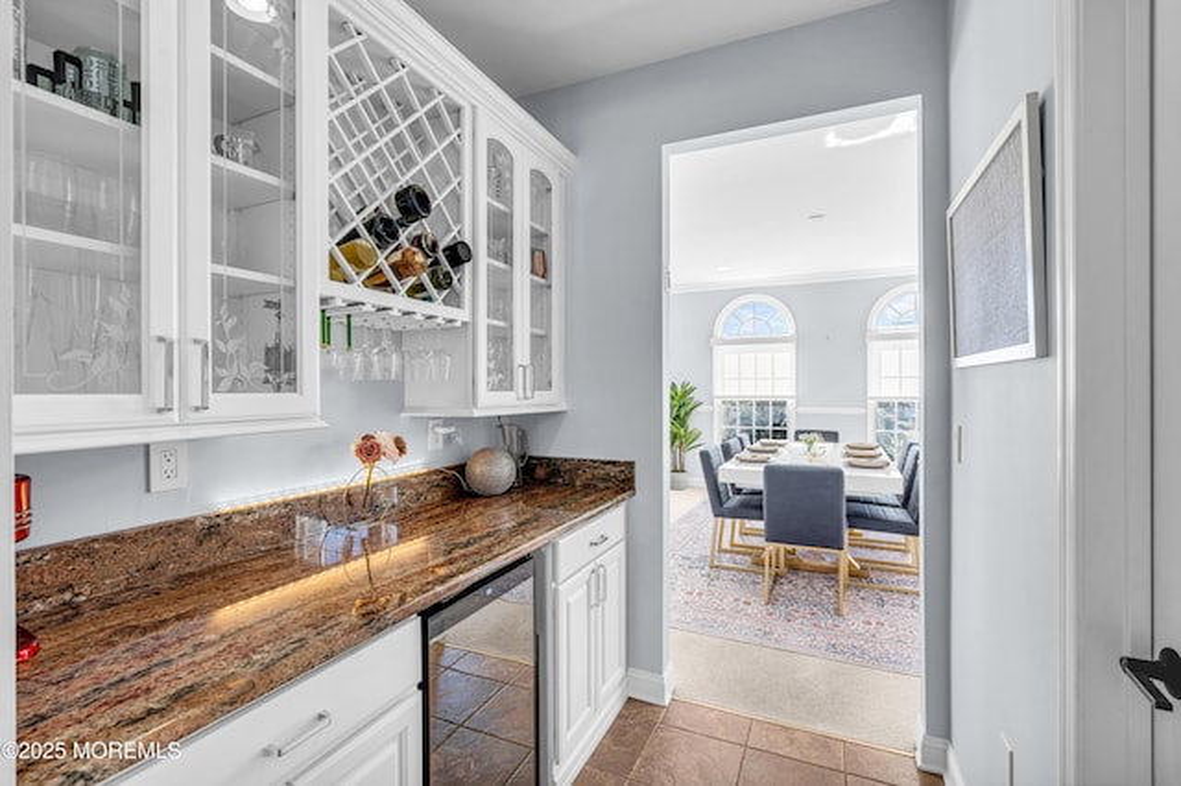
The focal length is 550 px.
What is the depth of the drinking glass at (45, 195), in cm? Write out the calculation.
Edges: (46, 157), (46, 228)
Physical size ≈ 11.8 cm
Size in pixels = 228 - 157 = 71 px
Depth = focal length * physical size / size in pixels = 550 * 11.8 / 71 = 91.4 cm
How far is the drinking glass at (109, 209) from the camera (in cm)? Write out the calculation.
Edges: (106, 176), (109, 241)
Physical size ≈ 11.6 cm
Size in pixels = sqrt((109 - 106)^2 + (241 - 176)^2) = 65 px
Depth = focal length * physical size / size in pixels = 550 * 11.6 / 65 = 98.2 cm
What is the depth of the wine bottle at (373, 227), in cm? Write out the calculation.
Edges: (338, 245), (383, 211)
Physical size ≈ 15.6 cm
Size in pixels = sqrt((383 - 338)^2 + (245 - 211)^2) = 56 px
Depth = focal length * physical size / size in pixels = 550 * 15.6 / 56 = 153.2 cm
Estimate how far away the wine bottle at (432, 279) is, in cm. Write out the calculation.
Edges: (410, 297), (445, 262)
Physical size ≈ 15.6 cm
Size in pixels = sqrt((445 - 410)^2 + (297 - 262)^2) = 49 px
Depth = focal length * physical size / size in pixels = 550 * 15.6 / 49 = 175.1 cm
